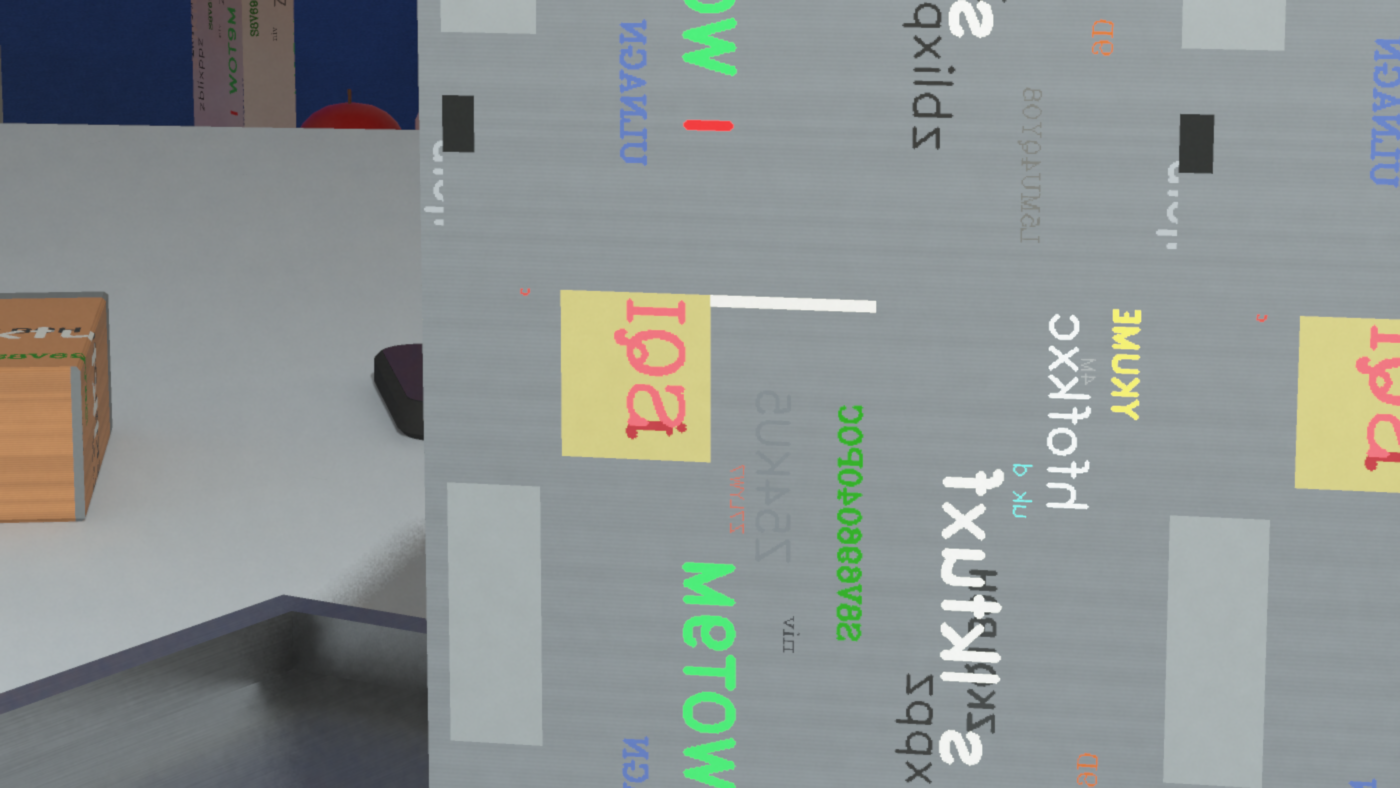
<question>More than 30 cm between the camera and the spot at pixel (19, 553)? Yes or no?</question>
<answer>yes</answer>
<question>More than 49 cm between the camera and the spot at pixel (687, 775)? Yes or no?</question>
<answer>no</answer>
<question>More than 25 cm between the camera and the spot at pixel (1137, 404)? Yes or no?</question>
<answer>yes</answer>
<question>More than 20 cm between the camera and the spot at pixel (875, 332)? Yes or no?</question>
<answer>yes</answer>
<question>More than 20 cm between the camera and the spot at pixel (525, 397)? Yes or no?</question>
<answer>yes</answer>
